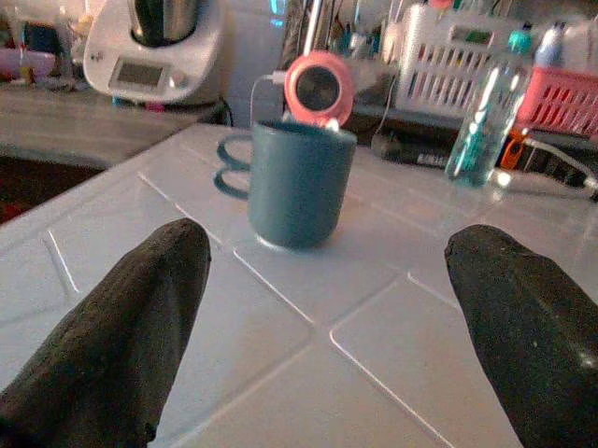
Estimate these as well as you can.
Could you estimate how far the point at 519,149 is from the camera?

0.684 m.

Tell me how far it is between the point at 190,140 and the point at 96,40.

0.444 m.

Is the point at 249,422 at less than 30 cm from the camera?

Yep.

